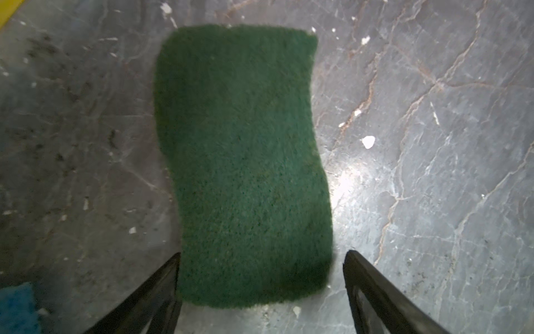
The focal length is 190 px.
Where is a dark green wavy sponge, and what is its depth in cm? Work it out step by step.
Location: (234, 127)
Opposite edges: (170, 170), (319, 158)
Size in pixels = sqrt((319 - 170)^2 + (170 - 158)^2) = 149 px
Real size ≈ 8.0 cm
Distance = focal length * real size / size in pixels = 190 * 8.0 / 149 = 10.2 cm
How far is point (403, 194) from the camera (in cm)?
11.0
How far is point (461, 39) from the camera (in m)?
0.114
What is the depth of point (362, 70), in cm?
10.8
